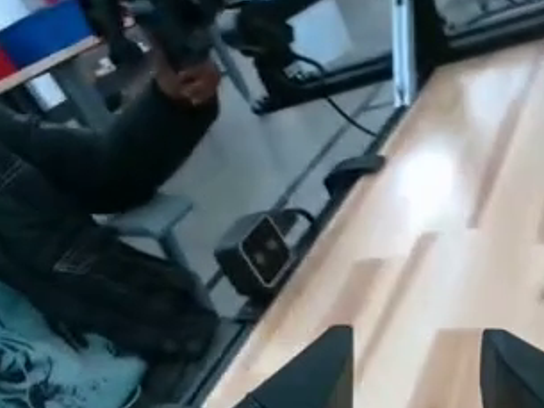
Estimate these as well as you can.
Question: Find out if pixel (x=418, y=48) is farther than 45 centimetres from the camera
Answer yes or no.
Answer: yes

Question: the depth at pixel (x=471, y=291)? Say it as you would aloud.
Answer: thirty-three centimetres

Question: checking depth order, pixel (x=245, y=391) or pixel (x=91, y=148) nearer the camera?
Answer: pixel (x=245, y=391)

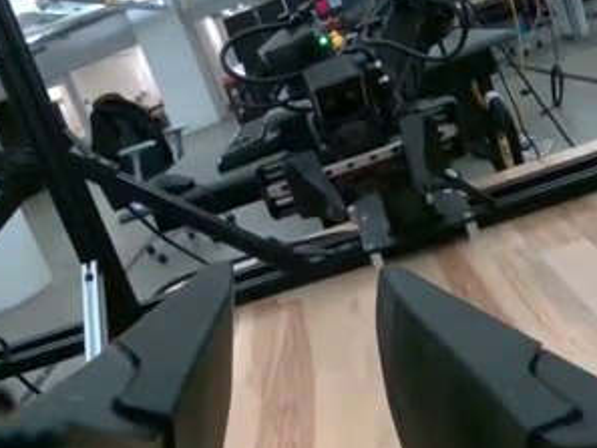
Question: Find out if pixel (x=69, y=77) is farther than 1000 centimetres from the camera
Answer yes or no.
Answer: no

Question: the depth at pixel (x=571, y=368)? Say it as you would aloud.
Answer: seven centimetres

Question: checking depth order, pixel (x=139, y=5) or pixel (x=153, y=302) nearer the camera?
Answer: pixel (x=153, y=302)

